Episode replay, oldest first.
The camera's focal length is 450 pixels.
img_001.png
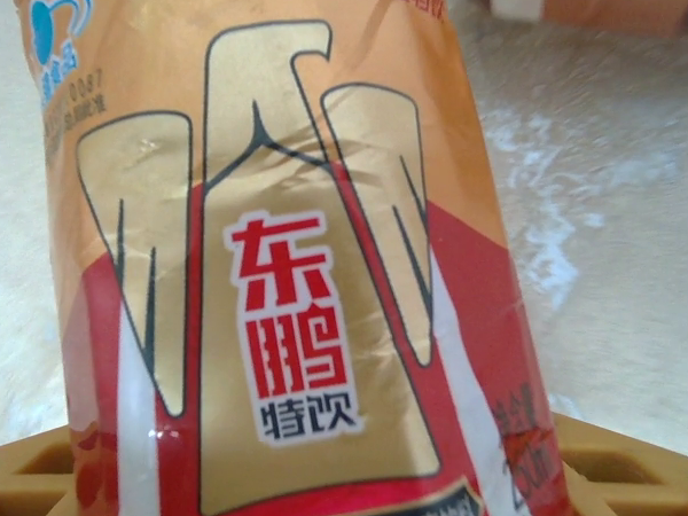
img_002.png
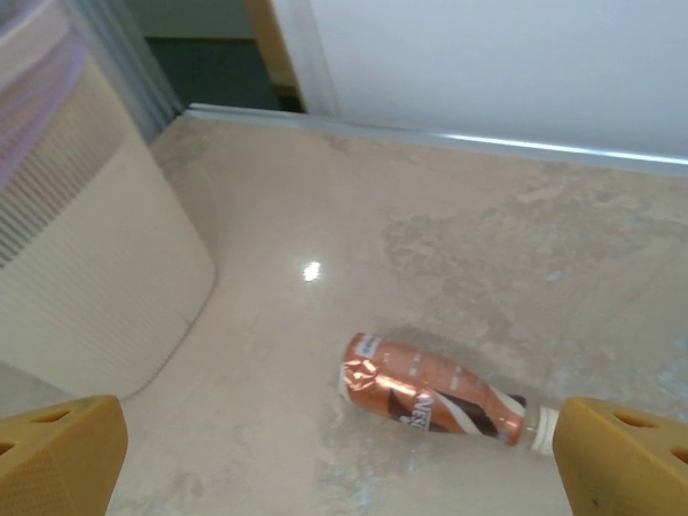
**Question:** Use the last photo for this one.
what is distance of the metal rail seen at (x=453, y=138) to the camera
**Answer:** 57.3 cm

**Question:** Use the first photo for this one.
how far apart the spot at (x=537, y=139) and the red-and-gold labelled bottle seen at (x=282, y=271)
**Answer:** 10.8 cm

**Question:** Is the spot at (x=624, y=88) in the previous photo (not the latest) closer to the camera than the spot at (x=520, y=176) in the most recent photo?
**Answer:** Yes

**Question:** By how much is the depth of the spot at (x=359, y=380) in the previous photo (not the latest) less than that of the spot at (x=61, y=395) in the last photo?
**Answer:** 41.2 cm

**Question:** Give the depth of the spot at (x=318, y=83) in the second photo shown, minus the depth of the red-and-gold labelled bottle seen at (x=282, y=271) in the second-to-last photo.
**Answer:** 66.6 cm

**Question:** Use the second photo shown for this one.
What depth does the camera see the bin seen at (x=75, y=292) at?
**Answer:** 34.2 cm

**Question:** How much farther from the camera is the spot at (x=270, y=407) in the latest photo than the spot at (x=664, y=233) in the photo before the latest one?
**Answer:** 27.6 cm

